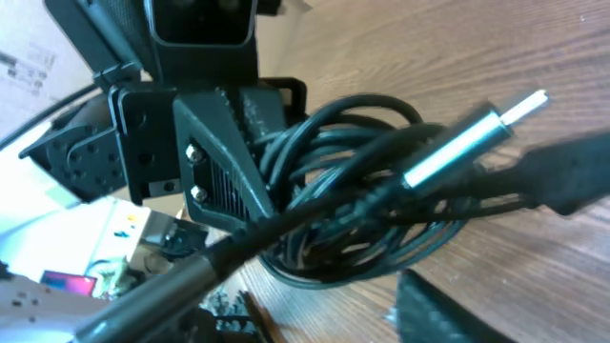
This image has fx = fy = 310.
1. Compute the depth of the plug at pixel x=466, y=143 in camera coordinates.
About 0.072 metres
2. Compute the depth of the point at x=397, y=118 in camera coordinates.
About 0.443 metres
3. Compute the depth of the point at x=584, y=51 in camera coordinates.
About 0.274 metres
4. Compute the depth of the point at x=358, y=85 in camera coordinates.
About 0.566 metres
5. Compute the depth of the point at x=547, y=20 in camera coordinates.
About 0.312 metres
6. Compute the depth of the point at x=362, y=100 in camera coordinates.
About 0.103 metres
